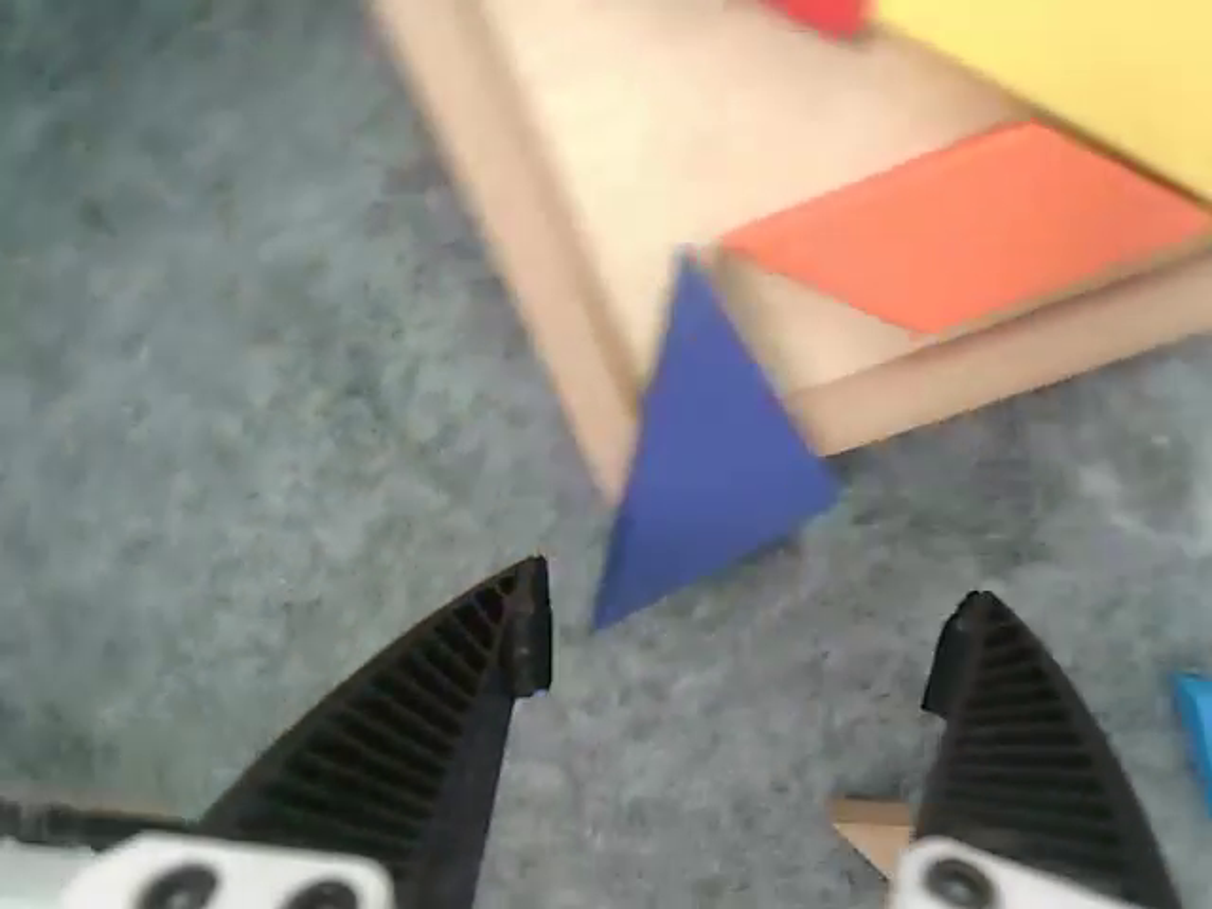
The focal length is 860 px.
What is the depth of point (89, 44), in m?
0.130
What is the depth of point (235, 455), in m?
0.157
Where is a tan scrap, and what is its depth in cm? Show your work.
Location: (872, 836)
Edges: (867, 860), (873, 798)
Apparent span = sqrt((873 - 867)^2 + (860 - 798)^2) = 62 px
Physical span ≈ 1.3 cm
Distance = focal length * physical span / apparent span = 860 * 1.3 / 62 = 18.0 cm
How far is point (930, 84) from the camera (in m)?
0.132
